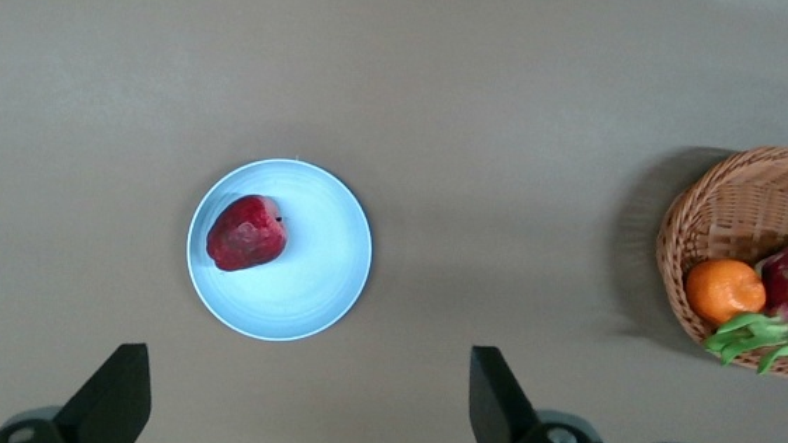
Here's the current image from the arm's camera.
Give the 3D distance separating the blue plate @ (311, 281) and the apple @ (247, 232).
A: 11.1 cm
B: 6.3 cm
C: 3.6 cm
A

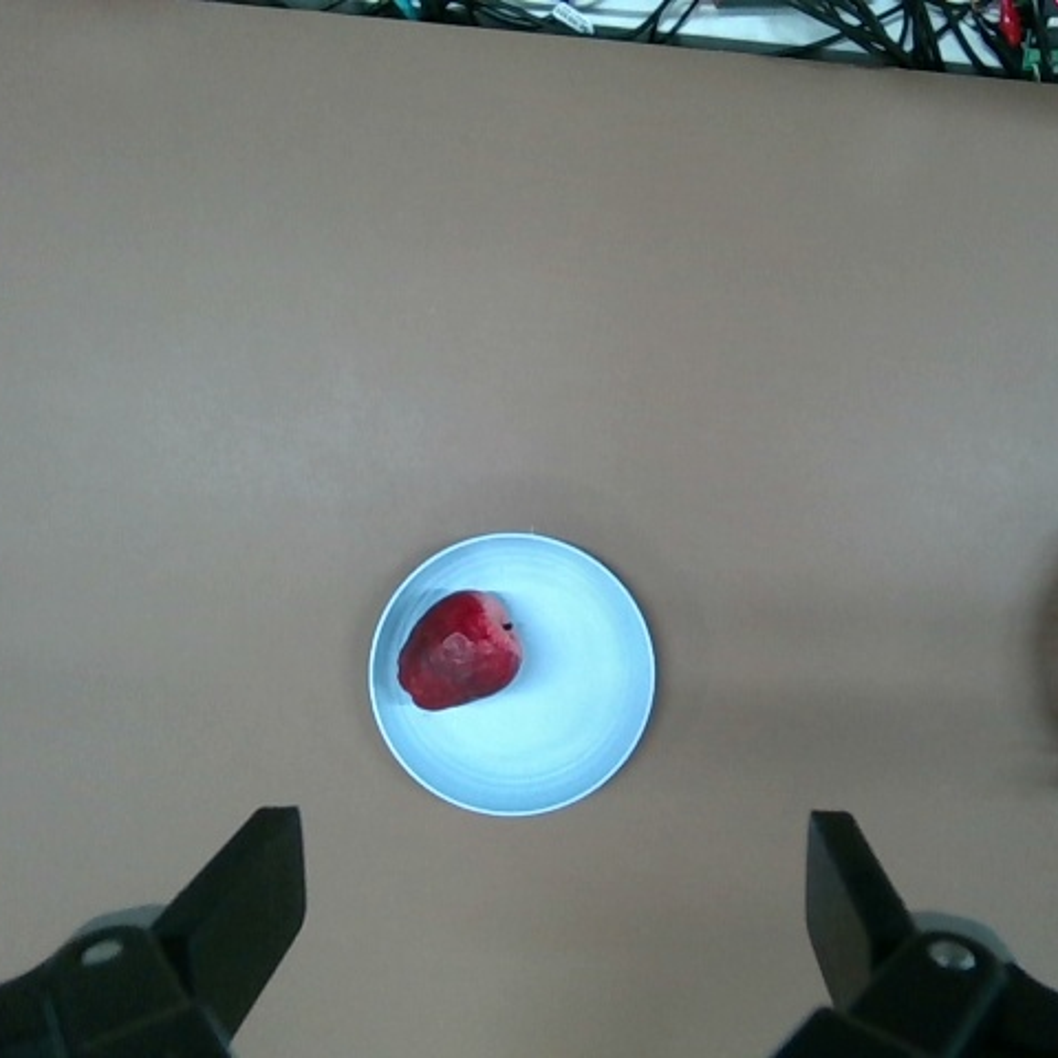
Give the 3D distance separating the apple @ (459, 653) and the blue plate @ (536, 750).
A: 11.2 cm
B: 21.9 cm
A

